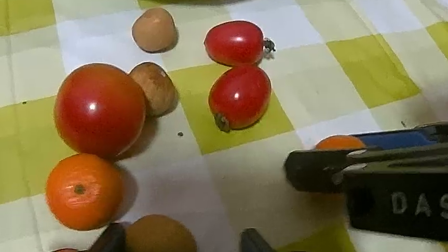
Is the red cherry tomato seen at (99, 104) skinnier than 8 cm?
Yes.

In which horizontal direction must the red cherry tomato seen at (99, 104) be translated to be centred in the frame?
right

